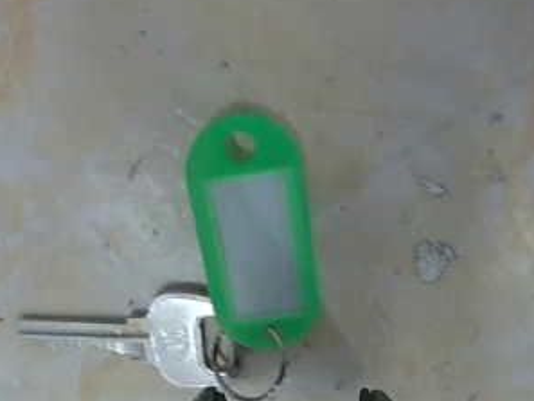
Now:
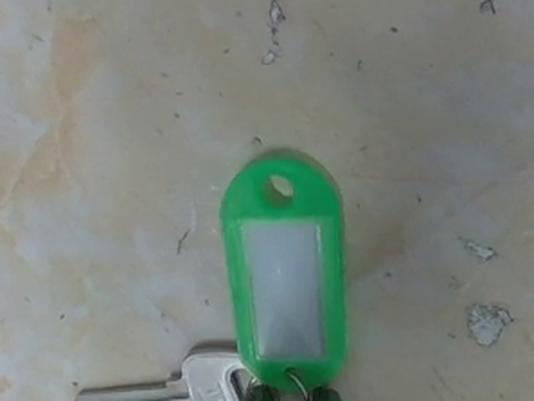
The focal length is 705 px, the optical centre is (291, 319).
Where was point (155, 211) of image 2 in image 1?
[109, 132]
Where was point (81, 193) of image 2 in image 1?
[30, 109]
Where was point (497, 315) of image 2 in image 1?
[442, 252]
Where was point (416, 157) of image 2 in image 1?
[380, 91]
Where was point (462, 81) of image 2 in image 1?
[430, 20]
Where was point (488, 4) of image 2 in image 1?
out of view
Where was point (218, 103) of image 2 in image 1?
[188, 23]
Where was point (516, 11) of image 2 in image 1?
out of view
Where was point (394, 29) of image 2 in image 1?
out of view
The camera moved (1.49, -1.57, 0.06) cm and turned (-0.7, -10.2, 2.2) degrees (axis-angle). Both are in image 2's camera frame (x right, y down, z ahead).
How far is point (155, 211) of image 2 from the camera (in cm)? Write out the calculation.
Match in image 1: (109, 132)
Lens distortion: small
Corrected for the turn = (109, 132) rotated by (0.7, 10.2, -2.2) degrees = (231, 133)
Shift in y = 133 - 211 = -78 px
Pixels from centre = 133 - 319 = -186 px
Depth = (focal length * move down - pixels from centre * move ahead) / shift = (705 * (-1.57) - (-186) * 0.06) / (-78) = (-1106.85 - (-11.16)) / (-78) = -1095.69 / (-78) = 14.0 cm
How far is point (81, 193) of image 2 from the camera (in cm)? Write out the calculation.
Match in image 1: (30, 109)
Lens distortion: small
Corrected for the turn = (30, 109) rotated by (0.7, 10.2, -2.2) degrees = (157, 117)
Shift in x = 157 - 81 = 76 px
Pixels from centre = 157 - 291 = -134 px
Depth = (focal length * move right - pixels from centre * move ahead) / shift = (705 * 1.49 - (-134) * 0.06) / 76 = (1050.45 - (-8.04)) / 76 = 1058.49 / 76 = 13.9 cm
